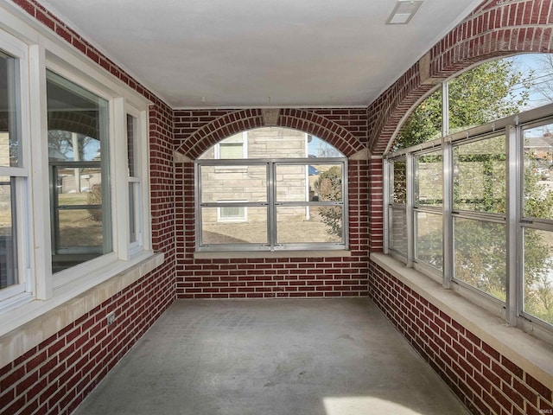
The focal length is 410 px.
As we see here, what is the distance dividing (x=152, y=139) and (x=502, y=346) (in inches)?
162

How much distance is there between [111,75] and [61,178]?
1056mm

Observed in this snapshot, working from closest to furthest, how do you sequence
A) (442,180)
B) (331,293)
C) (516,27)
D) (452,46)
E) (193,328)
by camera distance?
(516,27) < (452,46) < (442,180) < (193,328) < (331,293)

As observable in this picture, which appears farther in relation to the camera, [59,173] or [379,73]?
[379,73]

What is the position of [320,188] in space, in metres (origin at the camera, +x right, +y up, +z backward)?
(0.63, 0.27, -5.98)

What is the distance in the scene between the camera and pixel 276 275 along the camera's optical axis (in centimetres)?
588

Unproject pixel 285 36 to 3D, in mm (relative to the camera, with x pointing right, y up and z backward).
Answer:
(70, 1314, -3195)

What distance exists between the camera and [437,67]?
3.34m

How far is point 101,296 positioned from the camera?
3.29 metres

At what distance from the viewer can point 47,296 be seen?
8.79ft

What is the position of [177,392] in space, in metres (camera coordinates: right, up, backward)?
(-0.76, -1.42, -3.20)

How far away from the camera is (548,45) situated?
2096 mm

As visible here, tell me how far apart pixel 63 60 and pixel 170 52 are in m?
0.90

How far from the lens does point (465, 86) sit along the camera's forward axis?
131 inches

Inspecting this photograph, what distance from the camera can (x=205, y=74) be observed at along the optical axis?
4.20 metres

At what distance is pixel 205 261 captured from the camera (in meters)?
5.88

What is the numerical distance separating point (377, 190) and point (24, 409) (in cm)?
450

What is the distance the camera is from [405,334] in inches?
168

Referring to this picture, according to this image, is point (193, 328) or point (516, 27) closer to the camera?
point (516, 27)

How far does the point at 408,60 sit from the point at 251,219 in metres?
3.07

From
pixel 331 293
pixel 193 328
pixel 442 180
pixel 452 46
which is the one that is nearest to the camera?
pixel 452 46

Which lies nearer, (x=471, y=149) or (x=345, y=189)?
(x=471, y=149)

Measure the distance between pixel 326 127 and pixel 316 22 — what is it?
2928mm
